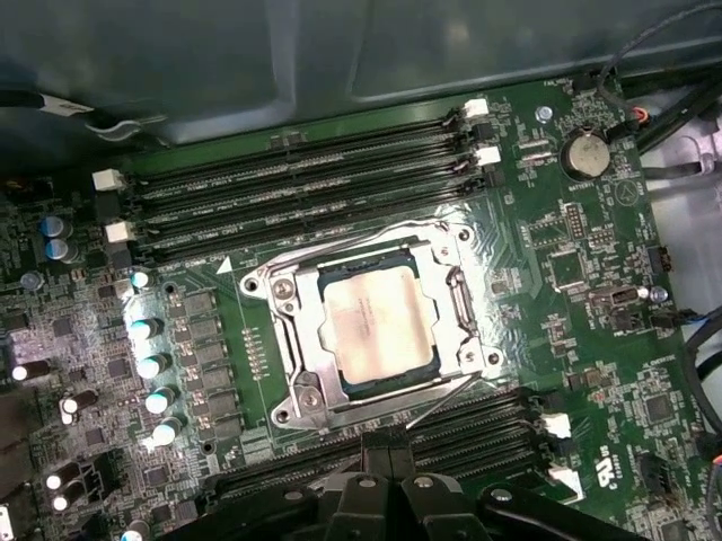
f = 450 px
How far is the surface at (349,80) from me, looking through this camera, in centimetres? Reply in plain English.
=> Looking through the camera, the surface at (349,80) is about 16.9 cm away.
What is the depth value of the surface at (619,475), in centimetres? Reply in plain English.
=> The range from the camera to the surface at (619,475) is 20.4 cm.
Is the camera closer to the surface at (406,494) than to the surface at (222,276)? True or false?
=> True.
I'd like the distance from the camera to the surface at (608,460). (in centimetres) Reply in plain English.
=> The distance from the camera to the surface at (608,460) is 20.4 cm.
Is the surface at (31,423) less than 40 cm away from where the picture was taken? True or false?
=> True.
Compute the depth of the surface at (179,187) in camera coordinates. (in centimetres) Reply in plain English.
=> The distance between the camera and the surface at (179,187) comes out to 18.2 cm.
